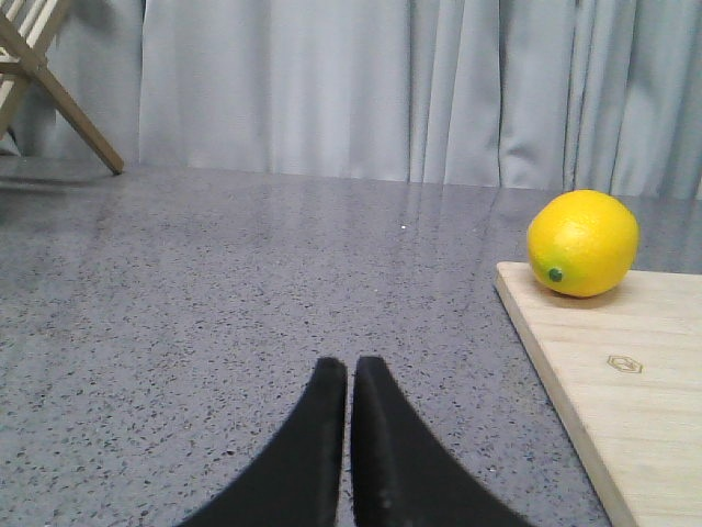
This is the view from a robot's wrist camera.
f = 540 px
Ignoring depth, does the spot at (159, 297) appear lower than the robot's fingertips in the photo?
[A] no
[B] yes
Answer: A
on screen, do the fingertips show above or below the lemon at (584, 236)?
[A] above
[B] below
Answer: B
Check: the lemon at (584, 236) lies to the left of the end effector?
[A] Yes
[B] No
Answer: B
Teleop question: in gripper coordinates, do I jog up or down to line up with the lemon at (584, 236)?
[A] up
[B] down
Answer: B
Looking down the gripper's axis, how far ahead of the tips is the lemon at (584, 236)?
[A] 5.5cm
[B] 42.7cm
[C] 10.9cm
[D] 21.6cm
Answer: D
